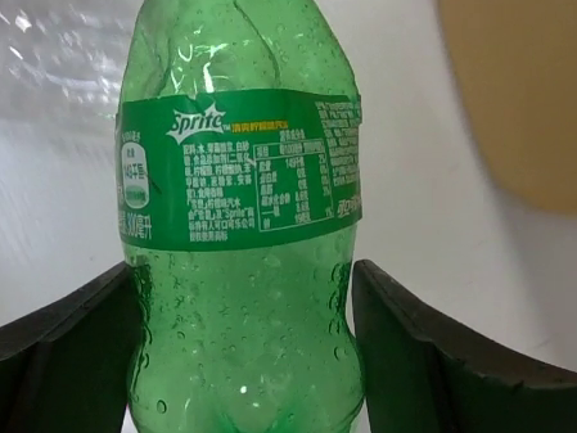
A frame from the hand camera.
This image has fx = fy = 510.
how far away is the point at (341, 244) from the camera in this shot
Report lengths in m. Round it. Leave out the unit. 0.12
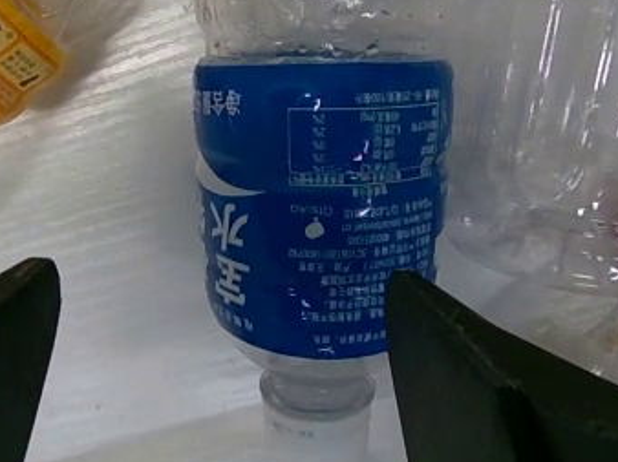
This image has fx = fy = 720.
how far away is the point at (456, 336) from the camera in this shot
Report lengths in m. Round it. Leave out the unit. 0.11
